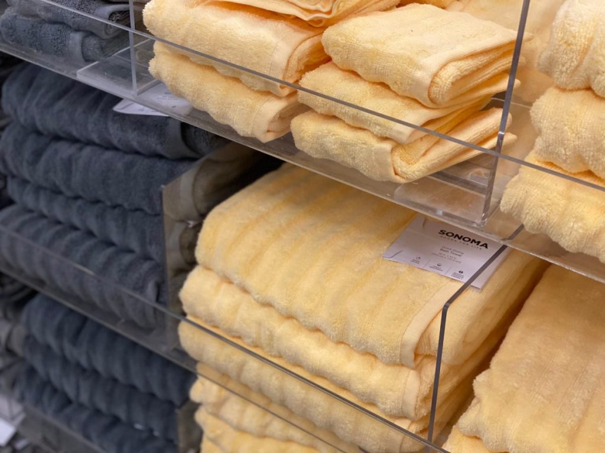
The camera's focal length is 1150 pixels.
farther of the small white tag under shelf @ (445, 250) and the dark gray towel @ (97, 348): dark gray towel
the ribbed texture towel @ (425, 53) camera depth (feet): 4
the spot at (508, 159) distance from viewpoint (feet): 4
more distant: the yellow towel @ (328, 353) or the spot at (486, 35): yellow towel @ (328, 353)
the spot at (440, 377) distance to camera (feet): 4
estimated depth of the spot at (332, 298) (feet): 4
